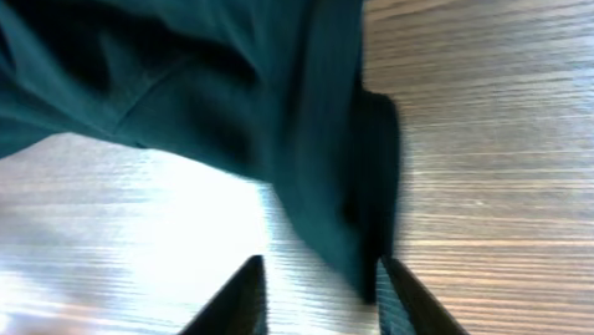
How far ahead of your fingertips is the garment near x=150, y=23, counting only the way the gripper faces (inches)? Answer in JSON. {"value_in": 3.7}
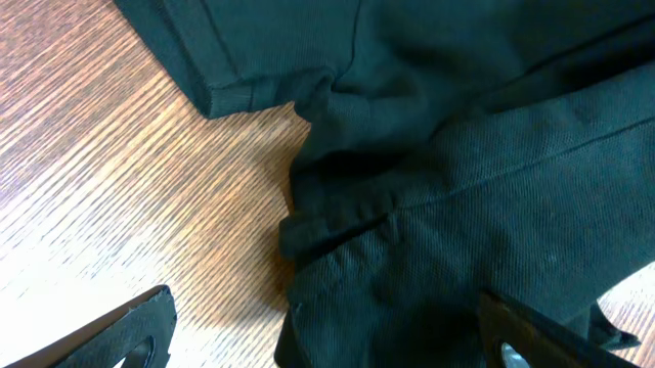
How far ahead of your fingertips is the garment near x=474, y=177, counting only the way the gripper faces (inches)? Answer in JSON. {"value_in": 0.8}
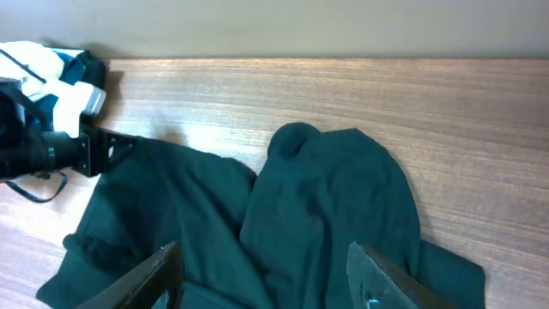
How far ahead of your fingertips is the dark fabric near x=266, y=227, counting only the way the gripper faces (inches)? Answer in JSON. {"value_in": 8.4}
